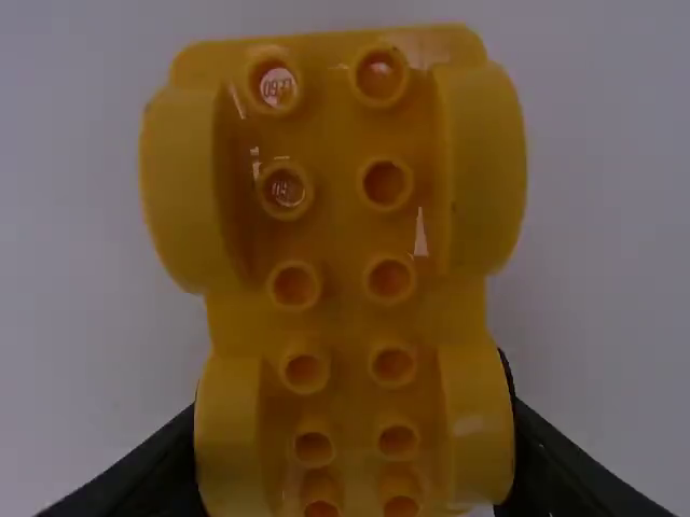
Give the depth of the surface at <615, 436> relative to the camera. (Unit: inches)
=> 4.8 in
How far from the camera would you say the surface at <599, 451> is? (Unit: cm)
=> 12.3 cm
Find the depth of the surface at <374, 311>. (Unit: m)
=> 0.069 m
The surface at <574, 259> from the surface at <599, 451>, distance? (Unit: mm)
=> 60 mm
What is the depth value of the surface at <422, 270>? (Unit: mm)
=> 67 mm
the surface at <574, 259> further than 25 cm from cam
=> No
